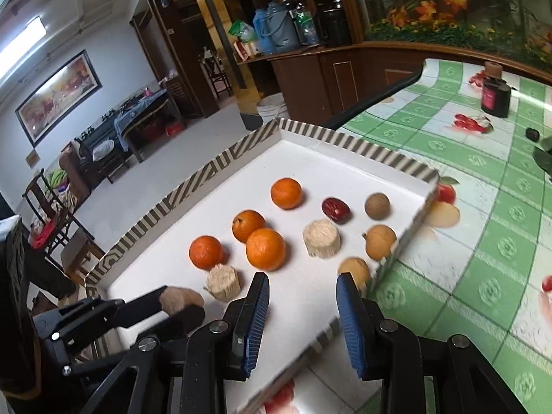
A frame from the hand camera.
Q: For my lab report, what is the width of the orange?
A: 33 mm
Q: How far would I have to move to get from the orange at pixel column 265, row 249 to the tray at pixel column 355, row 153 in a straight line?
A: 140 mm
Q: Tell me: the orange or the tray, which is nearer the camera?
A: The orange
